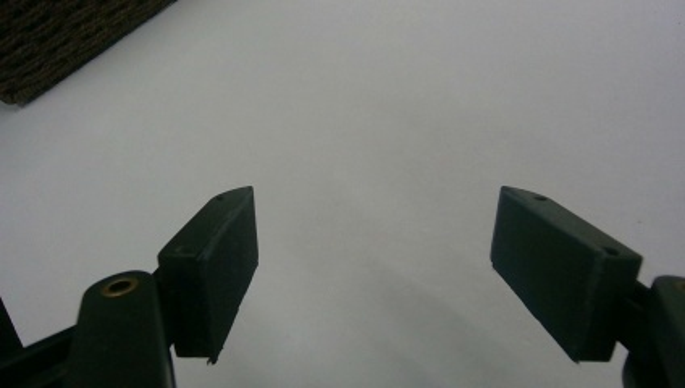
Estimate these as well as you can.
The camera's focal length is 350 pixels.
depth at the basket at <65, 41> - 27.4 cm.
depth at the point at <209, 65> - 26.3 cm.
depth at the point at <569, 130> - 17.9 cm.
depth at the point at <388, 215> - 17.4 cm.
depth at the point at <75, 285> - 18.7 cm.
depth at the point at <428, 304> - 14.9 cm.
